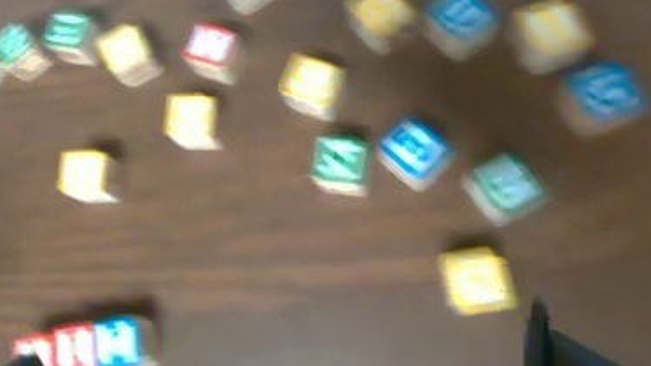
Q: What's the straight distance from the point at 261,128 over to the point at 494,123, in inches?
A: About 6.4 inches apart.
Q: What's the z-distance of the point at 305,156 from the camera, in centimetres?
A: It's 41.0 centimetres away.
